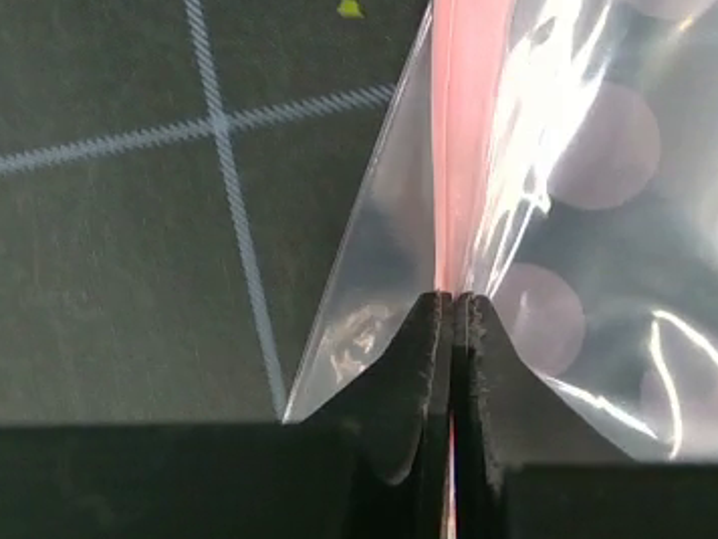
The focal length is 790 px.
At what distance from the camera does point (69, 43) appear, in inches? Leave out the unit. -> 6.6
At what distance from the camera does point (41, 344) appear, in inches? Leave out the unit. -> 7.3
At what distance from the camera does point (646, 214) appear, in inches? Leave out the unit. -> 6.0
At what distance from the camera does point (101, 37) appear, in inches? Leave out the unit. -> 6.6
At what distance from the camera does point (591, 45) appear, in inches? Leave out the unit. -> 5.8
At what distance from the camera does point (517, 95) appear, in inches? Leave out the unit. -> 5.9
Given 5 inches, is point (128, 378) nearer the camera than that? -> No.
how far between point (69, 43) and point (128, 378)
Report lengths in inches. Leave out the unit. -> 2.8
